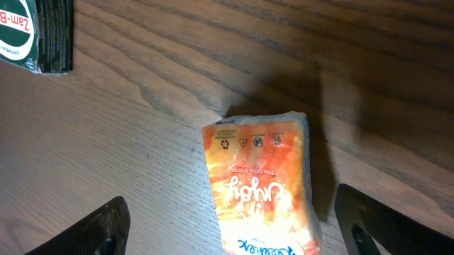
If the orange packet at column 256, row 145 and the green packet at column 35, row 20 were packed in a box in reverse order from how the photo shows them, which side would the green packet at column 35, row 20 be on, left or right?
Answer: right
To move the view from the orange packet at column 256, row 145 over to the green packet at column 35, row 20, should the camera pan right or left?
Answer: left
